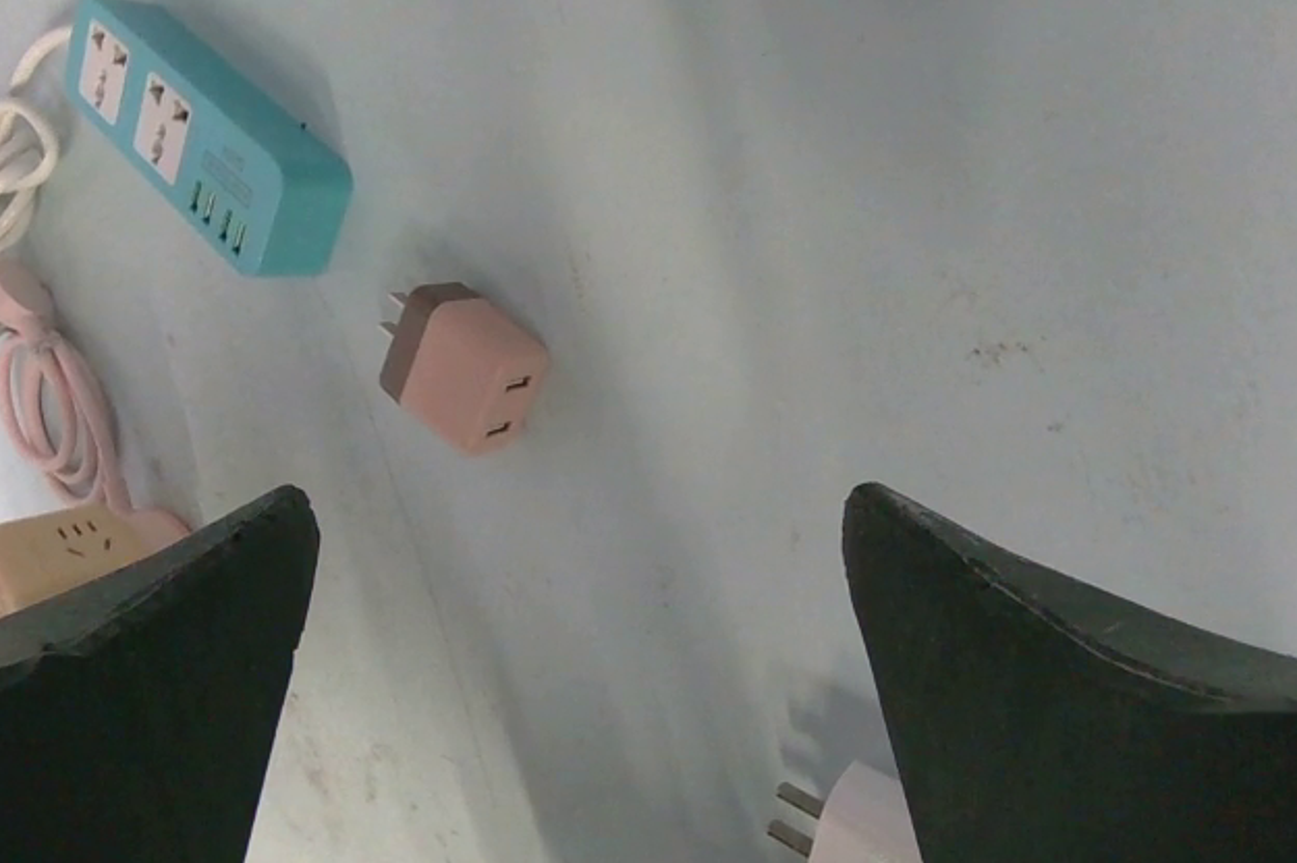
Moving the pink adapter only sideways to close the gap with the teal power strip, does it go right or left?
1: right
2: left
-> 2: left
If the teal power strip were mistakenly moved to exactly where the pink adapter is, would it shift to the right or left?
1: right
2: left
-> 1: right
Measuring in pixels up from the bottom edge of the photo, is the pink adapter at a greater height than the teal power strip?
1: no
2: yes
-> 1: no
If pixels are streamed from the bottom row upward, does the pink adapter arrive before the teal power strip?
1: yes
2: no
-> 1: yes
